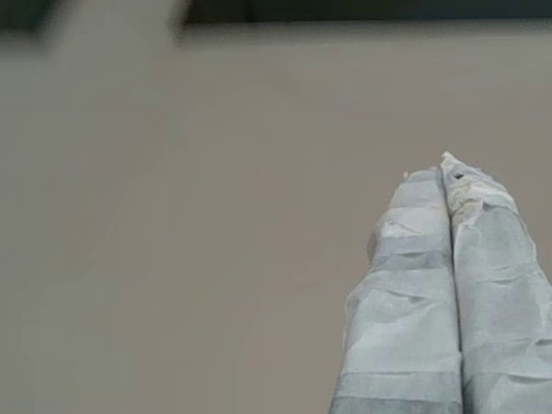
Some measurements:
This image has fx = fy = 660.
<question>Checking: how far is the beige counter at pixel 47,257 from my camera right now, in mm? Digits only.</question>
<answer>302</answer>
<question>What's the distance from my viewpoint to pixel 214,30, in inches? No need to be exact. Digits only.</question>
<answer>15</answer>
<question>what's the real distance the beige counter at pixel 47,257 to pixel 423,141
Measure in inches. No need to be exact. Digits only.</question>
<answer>7</answer>
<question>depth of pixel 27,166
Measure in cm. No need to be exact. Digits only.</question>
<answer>34</answer>
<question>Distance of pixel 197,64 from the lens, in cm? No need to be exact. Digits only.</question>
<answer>37</answer>
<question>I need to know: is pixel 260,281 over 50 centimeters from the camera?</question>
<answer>no</answer>
